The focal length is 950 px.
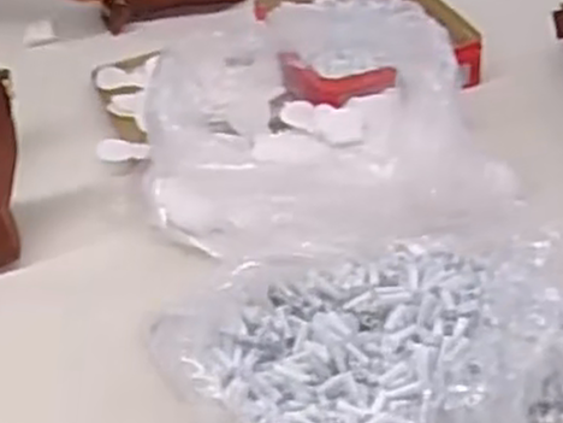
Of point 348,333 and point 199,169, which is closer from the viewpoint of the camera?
point 348,333

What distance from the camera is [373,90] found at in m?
1.010

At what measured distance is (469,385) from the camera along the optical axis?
26.39 inches

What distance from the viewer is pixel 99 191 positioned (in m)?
0.973

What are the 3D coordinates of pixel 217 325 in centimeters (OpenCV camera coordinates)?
(-5.0, 8.9, 74.0)

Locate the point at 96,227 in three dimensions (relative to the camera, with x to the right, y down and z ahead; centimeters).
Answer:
(-18.3, 1.6, 93.9)

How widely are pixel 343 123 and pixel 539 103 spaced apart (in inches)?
12.17

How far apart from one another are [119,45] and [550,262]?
30.67 inches

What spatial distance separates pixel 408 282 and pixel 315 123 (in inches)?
11.72

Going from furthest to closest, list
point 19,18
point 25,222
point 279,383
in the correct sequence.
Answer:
point 19,18 > point 25,222 > point 279,383

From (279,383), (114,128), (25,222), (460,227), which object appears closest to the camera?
(279,383)

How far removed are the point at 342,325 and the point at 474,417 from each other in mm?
126

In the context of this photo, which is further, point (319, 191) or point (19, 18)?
point (19, 18)

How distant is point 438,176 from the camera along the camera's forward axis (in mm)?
825

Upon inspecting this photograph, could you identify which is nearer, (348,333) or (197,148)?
(348,333)

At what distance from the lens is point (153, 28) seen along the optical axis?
133.8 centimetres

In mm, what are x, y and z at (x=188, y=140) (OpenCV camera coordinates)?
(-83, -63, 844)

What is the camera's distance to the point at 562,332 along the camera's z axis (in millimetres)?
718

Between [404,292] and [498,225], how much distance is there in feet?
0.415

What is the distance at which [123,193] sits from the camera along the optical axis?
3.155 feet

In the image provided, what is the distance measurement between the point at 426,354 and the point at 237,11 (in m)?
0.758

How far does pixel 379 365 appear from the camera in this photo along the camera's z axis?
71.0 cm

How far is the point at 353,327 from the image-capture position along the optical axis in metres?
0.742
